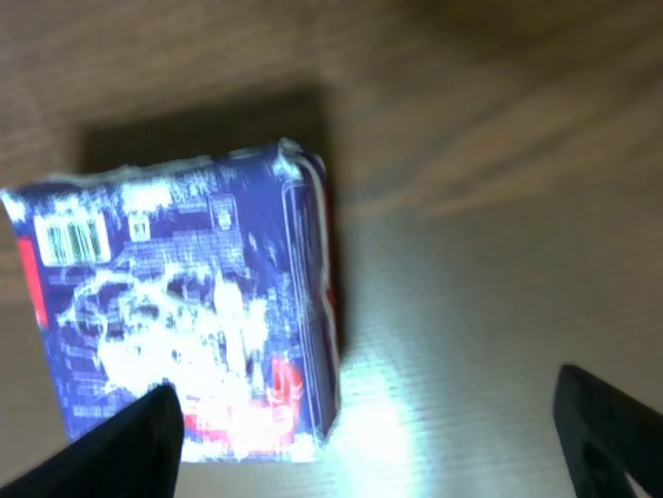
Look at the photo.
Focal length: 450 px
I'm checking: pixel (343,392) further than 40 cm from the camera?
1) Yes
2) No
2) No
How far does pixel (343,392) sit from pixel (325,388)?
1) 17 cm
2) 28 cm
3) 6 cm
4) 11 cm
3) 6 cm
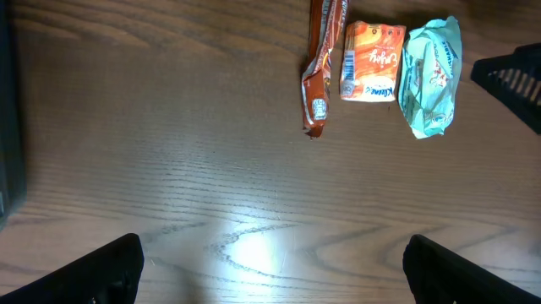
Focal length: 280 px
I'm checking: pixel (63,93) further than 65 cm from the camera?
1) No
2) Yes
1) No
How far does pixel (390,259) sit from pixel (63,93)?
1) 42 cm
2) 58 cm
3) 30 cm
1) 42 cm
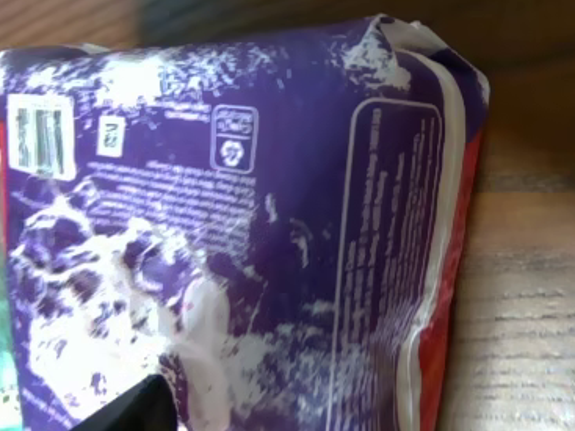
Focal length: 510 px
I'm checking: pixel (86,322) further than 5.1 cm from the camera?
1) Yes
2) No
1) Yes
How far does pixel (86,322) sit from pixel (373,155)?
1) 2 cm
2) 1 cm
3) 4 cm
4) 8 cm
4) 8 cm
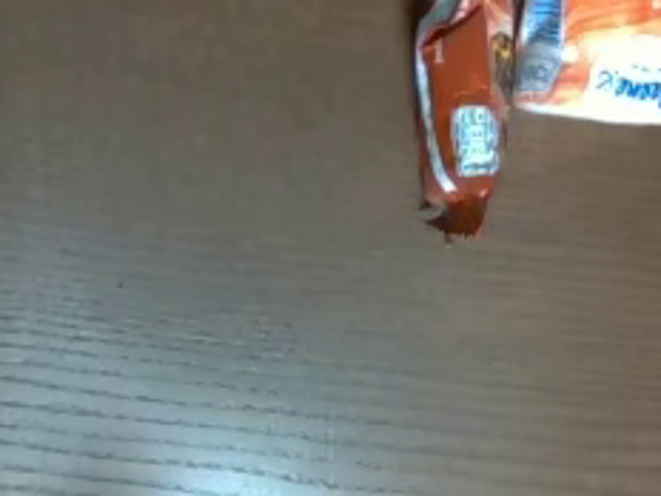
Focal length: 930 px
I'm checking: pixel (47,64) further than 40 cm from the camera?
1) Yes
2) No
2) No
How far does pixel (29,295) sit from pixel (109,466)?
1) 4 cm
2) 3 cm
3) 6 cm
3) 6 cm
